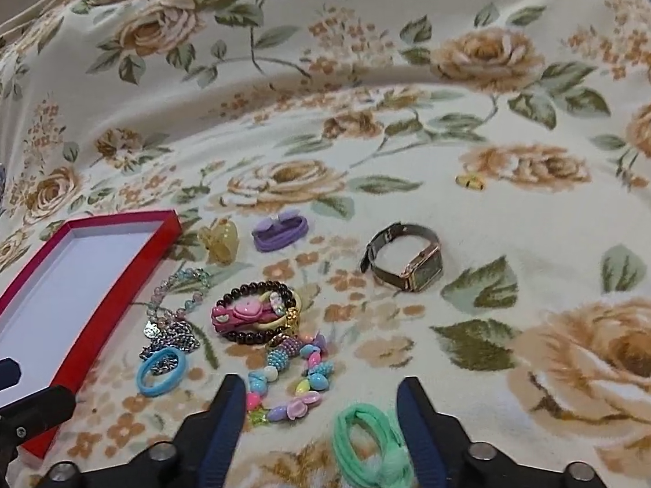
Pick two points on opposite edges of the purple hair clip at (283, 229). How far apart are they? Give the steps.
Real span ≈ 5.1 cm
Edge pixels: (254, 241), (306, 220)
Span in the image = √((306 - 254)² + (241 - 220)²) = 56 px
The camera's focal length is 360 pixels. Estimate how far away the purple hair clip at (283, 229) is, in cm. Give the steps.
Depth = focal length × real span / span in the image = 360 × 5.1 / 56 = 32.8 cm
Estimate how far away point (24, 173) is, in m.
0.57
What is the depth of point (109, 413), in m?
0.21
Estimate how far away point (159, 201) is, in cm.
44.3
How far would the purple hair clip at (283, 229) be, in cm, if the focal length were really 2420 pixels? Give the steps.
Depth = focal length × real span / span in the image = 2420 × 5.1 / 56 = 220.4 cm
